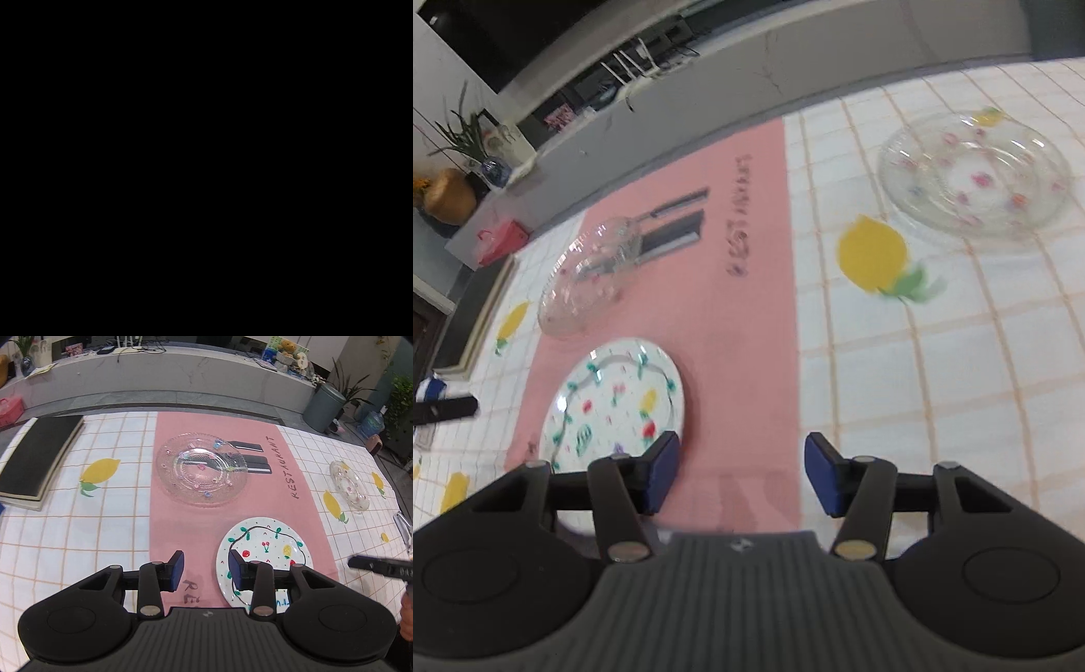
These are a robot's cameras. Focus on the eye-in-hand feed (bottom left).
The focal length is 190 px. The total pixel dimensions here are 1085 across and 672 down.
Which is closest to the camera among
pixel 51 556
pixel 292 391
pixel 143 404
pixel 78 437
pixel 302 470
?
pixel 51 556

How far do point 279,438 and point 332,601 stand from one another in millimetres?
428

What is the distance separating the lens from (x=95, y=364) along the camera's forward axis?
857mm

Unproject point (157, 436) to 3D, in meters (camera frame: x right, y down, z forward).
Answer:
(-0.091, -0.133, 0.333)

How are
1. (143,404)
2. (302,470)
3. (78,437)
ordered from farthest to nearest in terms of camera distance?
(143,404) > (302,470) > (78,437)

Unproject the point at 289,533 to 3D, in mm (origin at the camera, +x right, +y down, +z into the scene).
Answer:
(125, 36, 270)

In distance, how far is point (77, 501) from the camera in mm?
238

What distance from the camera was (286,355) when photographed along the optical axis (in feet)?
3.46

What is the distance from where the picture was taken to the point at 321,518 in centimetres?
31.5

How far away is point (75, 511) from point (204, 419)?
1.035 ft

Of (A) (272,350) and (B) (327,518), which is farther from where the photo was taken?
(A) (272,350)

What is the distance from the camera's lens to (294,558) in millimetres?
254

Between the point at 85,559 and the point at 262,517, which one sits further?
the point at 262,517

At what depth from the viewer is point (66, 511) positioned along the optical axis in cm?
22.7

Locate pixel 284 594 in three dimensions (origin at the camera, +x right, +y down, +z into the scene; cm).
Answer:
(10.4, 11.4, 22.4)

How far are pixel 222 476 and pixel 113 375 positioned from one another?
1.27m

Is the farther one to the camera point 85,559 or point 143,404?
point 143,404

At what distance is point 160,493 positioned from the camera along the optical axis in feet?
0.90

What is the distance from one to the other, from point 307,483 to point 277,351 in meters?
1.46

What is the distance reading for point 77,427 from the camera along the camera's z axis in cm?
29.5

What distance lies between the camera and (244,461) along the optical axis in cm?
33.5

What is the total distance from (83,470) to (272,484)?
1.061 ft

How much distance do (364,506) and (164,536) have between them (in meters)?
0.46
